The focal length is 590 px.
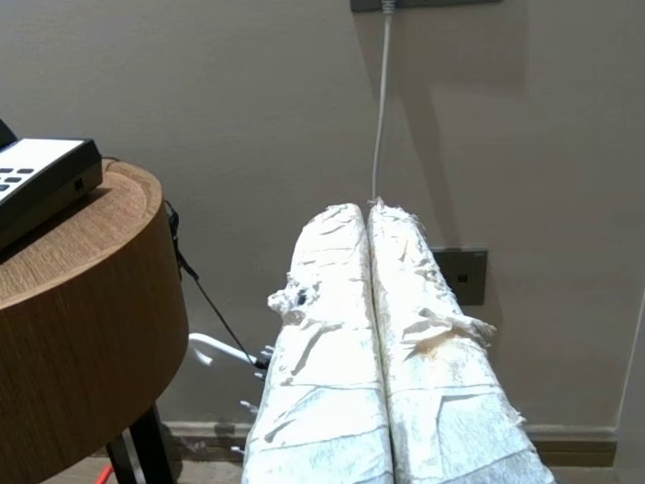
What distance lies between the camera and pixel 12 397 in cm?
42.0

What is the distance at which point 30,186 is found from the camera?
510mm

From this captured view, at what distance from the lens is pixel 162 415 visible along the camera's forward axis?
1071 mm

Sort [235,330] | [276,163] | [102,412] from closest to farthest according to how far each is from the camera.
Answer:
[102,412] < [276,163] < [235,330]

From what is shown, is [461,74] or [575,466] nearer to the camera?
[461,74]

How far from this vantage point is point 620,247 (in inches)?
31.77

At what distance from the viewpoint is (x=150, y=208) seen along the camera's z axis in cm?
54.9

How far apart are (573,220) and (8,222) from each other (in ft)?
2.198

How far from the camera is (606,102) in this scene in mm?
715

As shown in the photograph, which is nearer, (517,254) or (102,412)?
(102,412)

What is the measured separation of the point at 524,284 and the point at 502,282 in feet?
0.103

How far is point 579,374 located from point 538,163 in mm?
367

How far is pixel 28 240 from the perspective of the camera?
51.2 centimetres

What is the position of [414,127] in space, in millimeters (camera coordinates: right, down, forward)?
(114, -143, 753)

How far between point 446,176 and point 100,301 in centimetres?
48.2

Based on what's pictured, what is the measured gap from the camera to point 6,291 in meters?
0.432

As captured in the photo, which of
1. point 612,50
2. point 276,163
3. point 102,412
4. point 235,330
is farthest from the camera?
point 235,330

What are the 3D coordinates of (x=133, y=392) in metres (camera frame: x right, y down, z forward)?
(-0.166, 0.132, 0.509)

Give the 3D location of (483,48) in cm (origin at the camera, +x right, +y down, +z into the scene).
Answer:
(18.8, -22.5, 70.0)

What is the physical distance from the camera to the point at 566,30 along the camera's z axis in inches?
26.84

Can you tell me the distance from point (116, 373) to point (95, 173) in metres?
0.217

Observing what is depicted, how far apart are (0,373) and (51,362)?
0.118 feet

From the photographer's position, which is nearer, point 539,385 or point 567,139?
point 567,139
